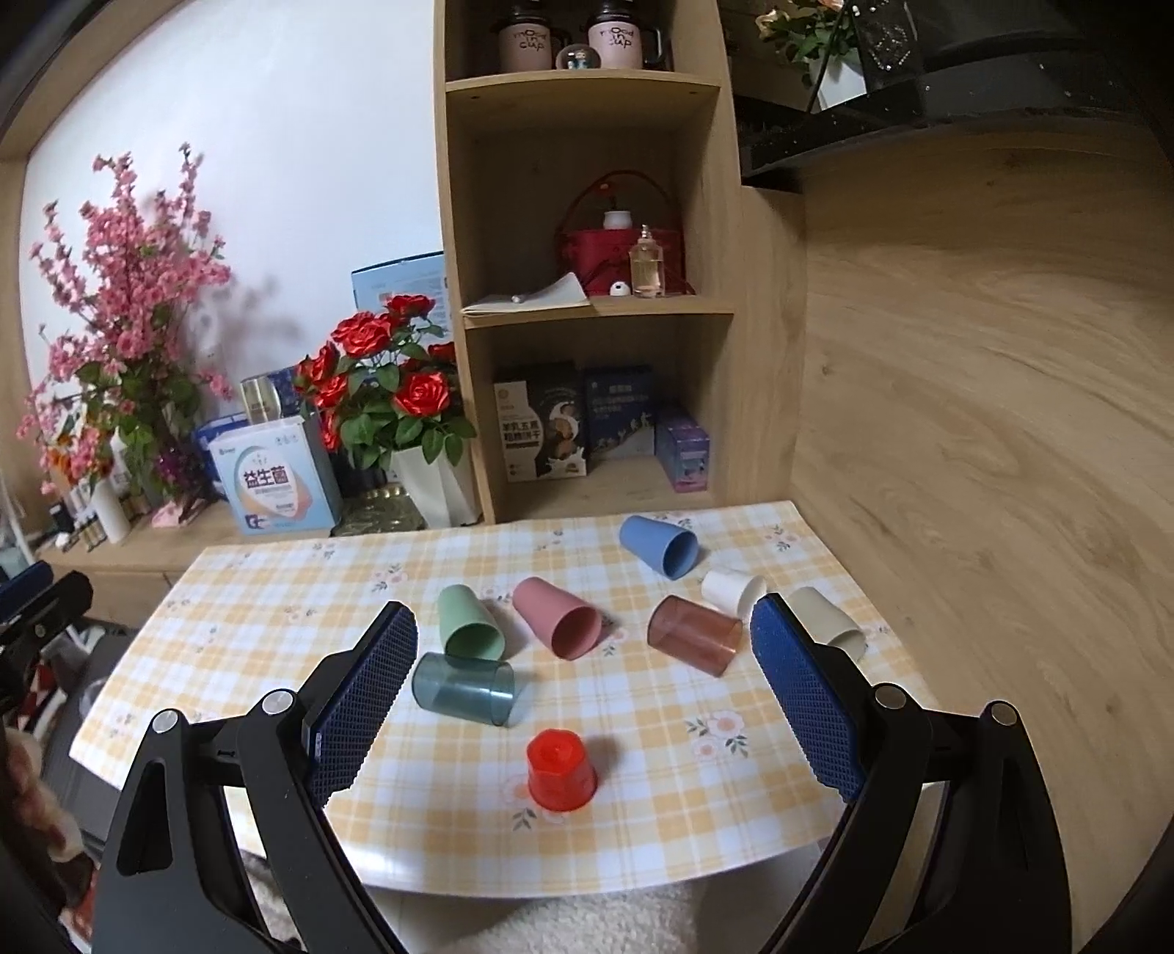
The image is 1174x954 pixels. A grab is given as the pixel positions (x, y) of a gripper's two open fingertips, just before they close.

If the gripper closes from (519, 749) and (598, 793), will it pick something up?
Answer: Yes

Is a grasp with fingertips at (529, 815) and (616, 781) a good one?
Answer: No

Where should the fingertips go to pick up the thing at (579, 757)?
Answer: [[519, 779], [600, 763]]

